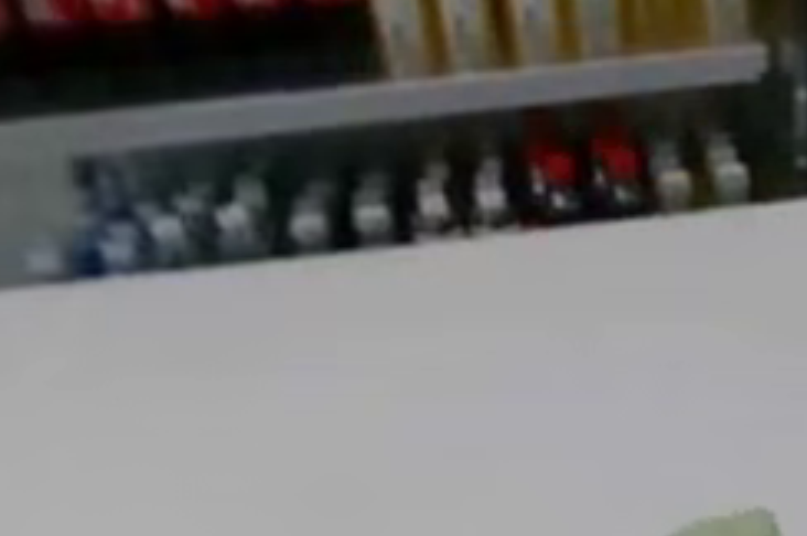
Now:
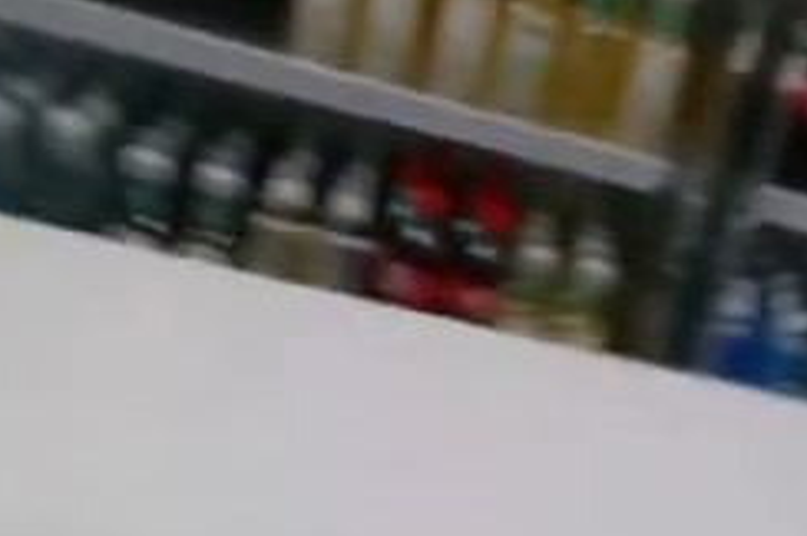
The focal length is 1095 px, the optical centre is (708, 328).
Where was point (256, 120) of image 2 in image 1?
[386, 154]
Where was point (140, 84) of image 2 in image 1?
[278, 162]
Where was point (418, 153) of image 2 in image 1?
[533, 128]
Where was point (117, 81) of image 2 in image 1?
[259, 167]
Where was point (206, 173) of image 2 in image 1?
[359, 217]
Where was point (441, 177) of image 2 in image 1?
[561, 142]
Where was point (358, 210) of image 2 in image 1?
[498, 199]
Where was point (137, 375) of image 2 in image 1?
[353, 360]
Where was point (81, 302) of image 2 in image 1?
[288, 321]
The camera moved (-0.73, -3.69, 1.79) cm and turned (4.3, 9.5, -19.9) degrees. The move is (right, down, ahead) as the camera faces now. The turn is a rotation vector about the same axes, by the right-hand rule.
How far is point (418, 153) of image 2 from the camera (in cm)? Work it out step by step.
Same point in image 1: (533, 128)
Lens distortion: small
Corrected for the turn = (533, 128) rotated by (-4.3, -9.5, 19.9) degrees = (415, 125)
Disparity in y = 125 - 153 = -28 px
Pixels from centre = 125 - 328 = -203 px
Depth = (focal length * move down - pixels from centre * move ahead) / disparity = (1095 * (-3.69) - (-203) * 1.79) / (-28) = (-4040.55 - (-363.37)) / (-28) = -3677.18 / (-28) = 131.3 cm
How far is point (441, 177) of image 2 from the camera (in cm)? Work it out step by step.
Same point in image 1: (561, 142)
Lens distortion: small
Corrected for the turn = (561, 142) rotated by (-4.3, -9.5, 19.9) degrees = (437, 148)
Disparity in y = 148 - 177 = -29 px
Pixels from centre = 148 - 328 = -180 px
Depth = (focal length * move down - pixels from centre * move ahead) / disparity = (1095 * (-3.69) - (-180) * 1.79) / (-29) = (-4040.55 - (-322.2)) / (-29) = -3718.35 / (-29) = 128.2 cm
